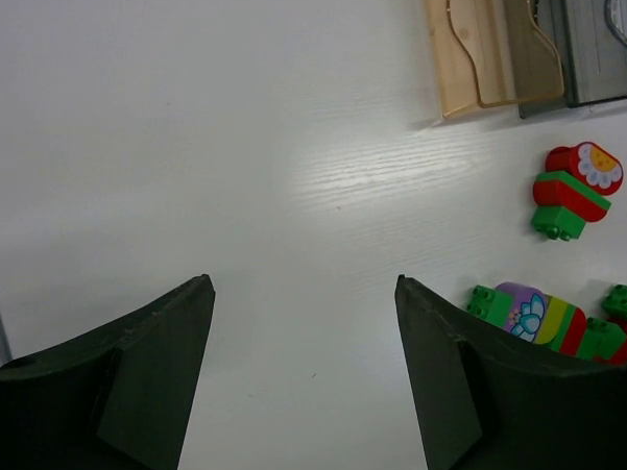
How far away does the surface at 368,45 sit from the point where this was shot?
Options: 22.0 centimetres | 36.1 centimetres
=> 36.1 centimetres
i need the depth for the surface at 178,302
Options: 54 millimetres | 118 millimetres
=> 118 millimetres
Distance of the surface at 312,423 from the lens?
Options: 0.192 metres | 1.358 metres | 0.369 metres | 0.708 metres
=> 0.369 metres
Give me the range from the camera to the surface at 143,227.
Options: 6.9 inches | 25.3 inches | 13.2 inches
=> 13.2 inches
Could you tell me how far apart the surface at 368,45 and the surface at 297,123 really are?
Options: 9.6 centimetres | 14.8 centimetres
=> 9.6 centimetres
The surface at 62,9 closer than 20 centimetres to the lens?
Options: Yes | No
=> No
